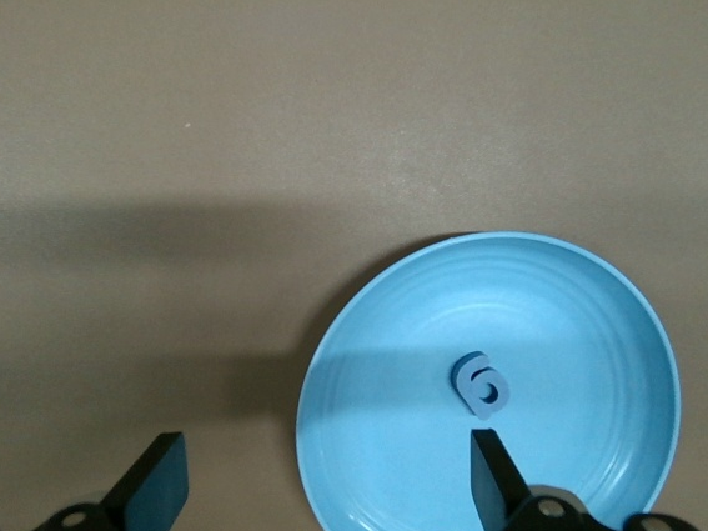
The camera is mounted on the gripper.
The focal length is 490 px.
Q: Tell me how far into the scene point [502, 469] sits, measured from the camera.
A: 0.122 meters
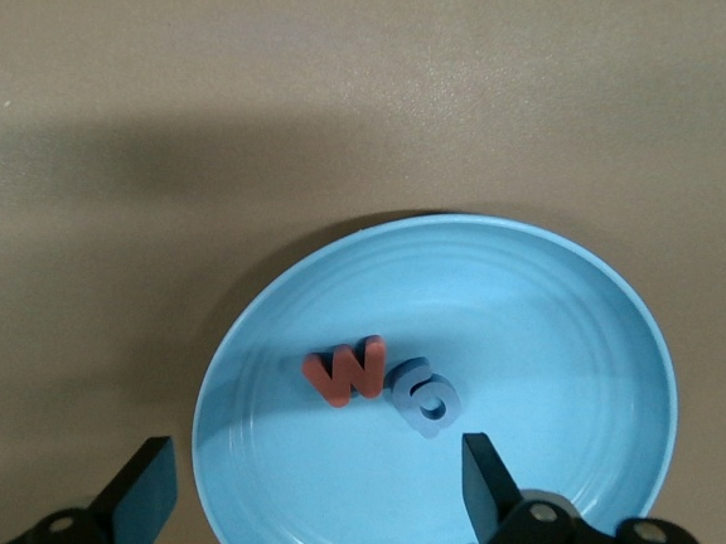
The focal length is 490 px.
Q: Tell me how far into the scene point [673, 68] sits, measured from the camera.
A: 0.188 meters
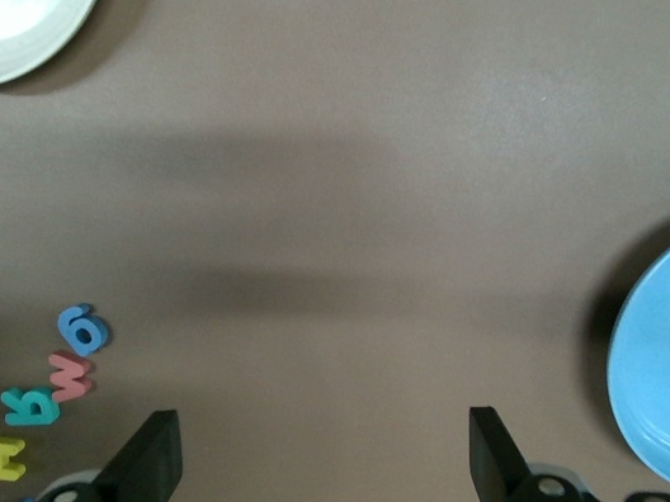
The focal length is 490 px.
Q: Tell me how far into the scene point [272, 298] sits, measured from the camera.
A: 0.327 meters
